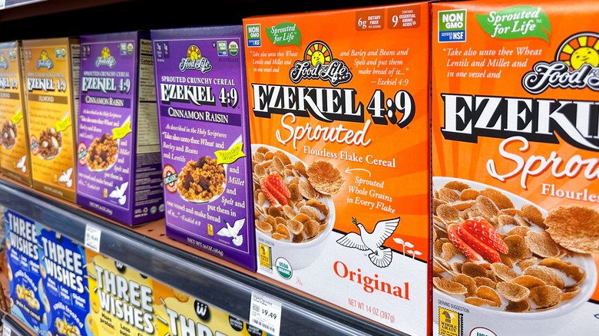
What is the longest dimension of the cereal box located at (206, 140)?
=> Around 8.7 inches.
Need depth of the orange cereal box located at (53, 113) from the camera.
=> Around 37.5 inches.
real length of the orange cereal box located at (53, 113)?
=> Around 7.9 inches.
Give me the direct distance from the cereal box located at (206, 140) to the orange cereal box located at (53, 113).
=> Around 12.9 inches.
